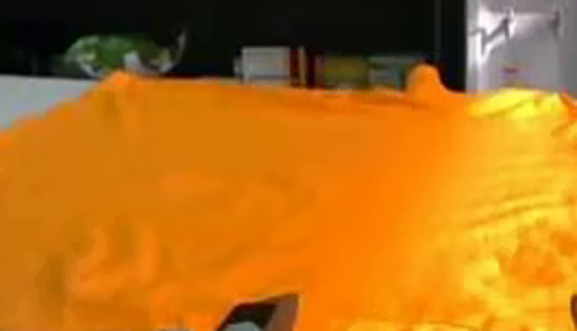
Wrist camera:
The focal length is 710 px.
Q: Using depth, how far is the spot at pixel (388, 11) from the spot at pixel (83, 72), in feet? Round it. Spell it out.
A: three feet
Q: i need the depth for the spot at pixel (430, 1)
Answer in feet. Round it. Spell it out.
A: six feet
Q: Work out how far the spot at pixel (388, 11) is from the camera's viewpoint. Answer in feet. Round it. Spell it out.
A: six feet
Q: What's the depth to the spot at pixel (234, 22), in feet? Round it. Spell it out.
A: seven feet
